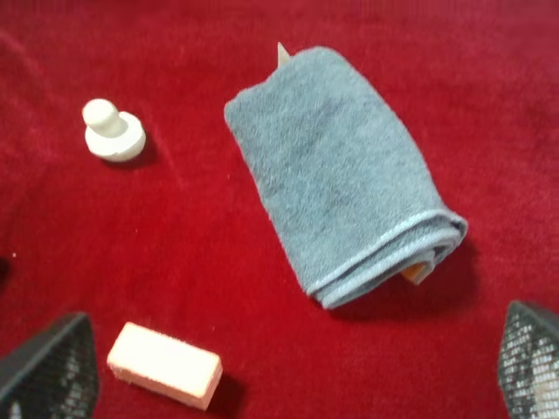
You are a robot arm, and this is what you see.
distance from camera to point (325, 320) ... 383 mm.
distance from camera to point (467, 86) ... 514 mm.
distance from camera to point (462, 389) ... 363 mm.
